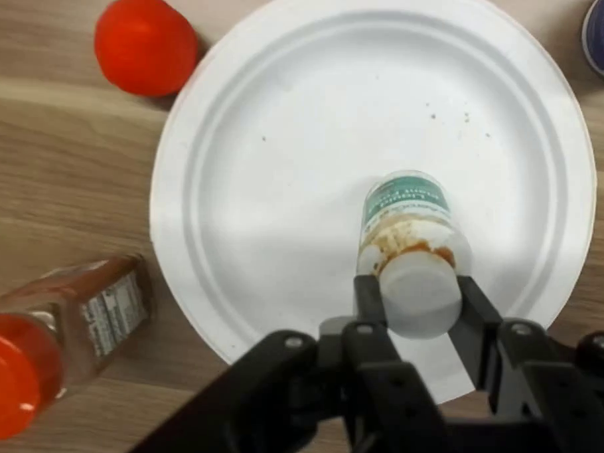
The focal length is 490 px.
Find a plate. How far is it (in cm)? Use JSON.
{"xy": [292, 159], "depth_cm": 25.3}
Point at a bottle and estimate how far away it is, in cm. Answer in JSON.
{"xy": [407, 216], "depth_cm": 17.6}
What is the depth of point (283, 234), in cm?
26.3
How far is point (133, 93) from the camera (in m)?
0.228
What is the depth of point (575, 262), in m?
0.244
